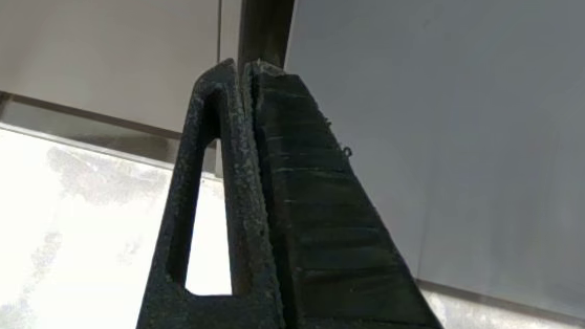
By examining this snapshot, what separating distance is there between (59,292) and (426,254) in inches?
16.44

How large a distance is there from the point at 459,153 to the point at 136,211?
1.399ft

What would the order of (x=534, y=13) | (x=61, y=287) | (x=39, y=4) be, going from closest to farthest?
(x=534, y=13), (x=39, y=4), (x=61, y=287)

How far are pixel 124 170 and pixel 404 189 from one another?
375 millimetres

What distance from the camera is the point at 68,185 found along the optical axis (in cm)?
81.4

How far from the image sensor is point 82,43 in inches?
25.79

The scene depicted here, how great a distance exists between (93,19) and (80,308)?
0.357 metres

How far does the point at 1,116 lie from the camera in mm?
841

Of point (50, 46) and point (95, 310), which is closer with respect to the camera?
point (50, 46)

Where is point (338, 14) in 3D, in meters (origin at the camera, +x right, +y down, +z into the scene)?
(0.027, -0.093, 0.420)

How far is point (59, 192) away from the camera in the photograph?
2.659 ft

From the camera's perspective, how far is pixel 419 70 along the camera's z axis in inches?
17.89

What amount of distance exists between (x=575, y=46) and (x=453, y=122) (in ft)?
0.359

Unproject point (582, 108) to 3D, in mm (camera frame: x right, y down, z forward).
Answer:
(181, -36, 456)

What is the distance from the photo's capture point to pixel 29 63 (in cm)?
70.6

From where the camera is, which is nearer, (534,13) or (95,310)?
(534,13)

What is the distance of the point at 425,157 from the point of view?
553 mm

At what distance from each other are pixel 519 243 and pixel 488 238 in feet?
0.087

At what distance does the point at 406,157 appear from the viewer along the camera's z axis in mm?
559

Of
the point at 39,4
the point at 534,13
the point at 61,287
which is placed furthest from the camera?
the point at 61,287

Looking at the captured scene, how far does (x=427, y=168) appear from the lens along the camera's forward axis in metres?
0.565

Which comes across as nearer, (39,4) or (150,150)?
(39,4)

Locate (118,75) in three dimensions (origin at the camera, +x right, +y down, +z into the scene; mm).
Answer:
(-185, -93, 696)
